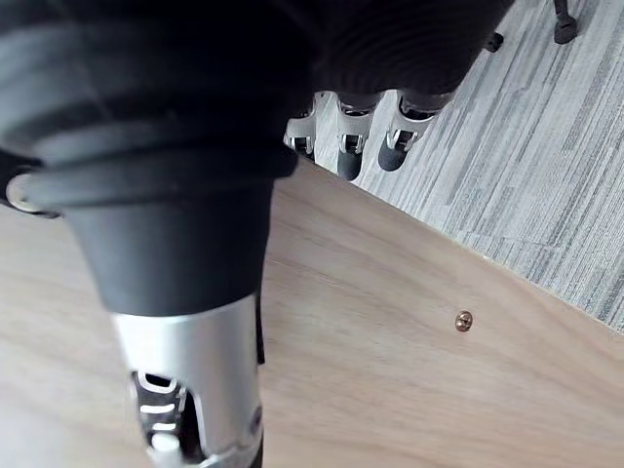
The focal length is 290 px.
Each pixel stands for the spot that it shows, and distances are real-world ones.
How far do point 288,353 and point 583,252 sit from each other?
793 mm

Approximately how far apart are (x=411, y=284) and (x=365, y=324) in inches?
1.34

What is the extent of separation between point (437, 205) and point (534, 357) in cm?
94.5

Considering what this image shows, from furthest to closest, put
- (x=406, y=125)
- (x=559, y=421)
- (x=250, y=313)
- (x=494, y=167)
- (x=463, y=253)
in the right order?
(x=494, y=167), (x=559, y=421), (x=463, y=253), (x=406, y=125), (x=250, y=313)

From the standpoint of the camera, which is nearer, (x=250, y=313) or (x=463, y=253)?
(x=250, y=313)

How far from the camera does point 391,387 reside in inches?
6.05

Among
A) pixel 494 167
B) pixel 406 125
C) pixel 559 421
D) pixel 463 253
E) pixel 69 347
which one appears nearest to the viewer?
pixel 69 347

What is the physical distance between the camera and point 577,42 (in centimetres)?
78.5

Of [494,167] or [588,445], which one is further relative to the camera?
[494,167]

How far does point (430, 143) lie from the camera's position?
119.6cm

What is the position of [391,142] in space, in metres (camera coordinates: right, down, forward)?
(0.048, -0.057, 0.161)

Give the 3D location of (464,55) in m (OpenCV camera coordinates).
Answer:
(0.042, -0.049, 0.075)

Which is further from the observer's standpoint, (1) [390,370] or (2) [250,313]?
(1) [390,370]

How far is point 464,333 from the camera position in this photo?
0.169 metres

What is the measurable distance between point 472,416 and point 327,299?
123mm

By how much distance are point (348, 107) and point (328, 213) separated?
4.7 cm

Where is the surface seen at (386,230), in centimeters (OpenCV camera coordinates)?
(4.2, -0.8, 15.0)

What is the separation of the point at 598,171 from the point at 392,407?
2.758 ft

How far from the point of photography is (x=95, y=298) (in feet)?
0.356

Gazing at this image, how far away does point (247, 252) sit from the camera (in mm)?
62

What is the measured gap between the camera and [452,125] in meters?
1.123

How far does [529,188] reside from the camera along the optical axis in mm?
782

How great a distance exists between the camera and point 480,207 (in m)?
0.894
